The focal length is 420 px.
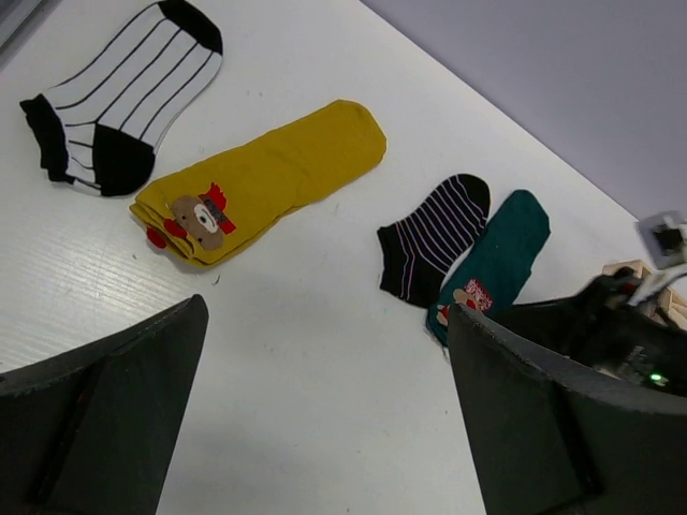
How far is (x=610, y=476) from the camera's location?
0.061 metres

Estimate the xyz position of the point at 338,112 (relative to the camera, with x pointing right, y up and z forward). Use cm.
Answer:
(-0.4, 16.1, 45.6)

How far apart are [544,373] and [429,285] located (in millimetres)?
389

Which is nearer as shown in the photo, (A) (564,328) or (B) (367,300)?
(A) (564,328)

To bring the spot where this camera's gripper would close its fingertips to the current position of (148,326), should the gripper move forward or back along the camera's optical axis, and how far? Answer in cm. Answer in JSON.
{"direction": "back", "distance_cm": 3.5}

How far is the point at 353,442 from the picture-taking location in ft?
1.309

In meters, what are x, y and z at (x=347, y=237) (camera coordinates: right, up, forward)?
(0.006, 0.024, 0.439)

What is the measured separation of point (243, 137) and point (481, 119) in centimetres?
33.5

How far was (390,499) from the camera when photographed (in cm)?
40.5

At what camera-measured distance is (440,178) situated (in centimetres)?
51.4

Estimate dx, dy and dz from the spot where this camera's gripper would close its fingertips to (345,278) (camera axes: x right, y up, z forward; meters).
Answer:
(0.009, -0.001, 0.279)

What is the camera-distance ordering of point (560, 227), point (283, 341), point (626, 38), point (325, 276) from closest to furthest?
point (283, 341), point (325, 276), point (626, 38), point (560, 227)

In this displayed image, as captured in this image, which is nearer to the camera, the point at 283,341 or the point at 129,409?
the point at 129,409

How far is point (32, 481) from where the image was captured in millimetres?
70

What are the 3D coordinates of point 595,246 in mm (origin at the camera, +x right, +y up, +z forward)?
(382, 21, 629)

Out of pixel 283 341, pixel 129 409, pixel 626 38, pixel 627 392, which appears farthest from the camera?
pixel 626 38

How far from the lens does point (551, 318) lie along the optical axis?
0.338m

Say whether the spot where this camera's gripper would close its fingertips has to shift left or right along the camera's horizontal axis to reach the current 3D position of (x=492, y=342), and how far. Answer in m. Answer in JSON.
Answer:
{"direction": "right", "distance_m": 0.044}

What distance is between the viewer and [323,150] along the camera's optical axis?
1.432ft

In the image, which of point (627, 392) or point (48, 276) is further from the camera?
point (48, 276)

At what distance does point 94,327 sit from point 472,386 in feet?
1.003

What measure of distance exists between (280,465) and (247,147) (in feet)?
0.952

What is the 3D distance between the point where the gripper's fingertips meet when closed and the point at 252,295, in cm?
24.6

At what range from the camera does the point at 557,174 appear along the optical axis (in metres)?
0.621

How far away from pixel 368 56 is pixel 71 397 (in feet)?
1.667

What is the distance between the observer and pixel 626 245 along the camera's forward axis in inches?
26.22

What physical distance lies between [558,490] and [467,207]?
0.469 meters
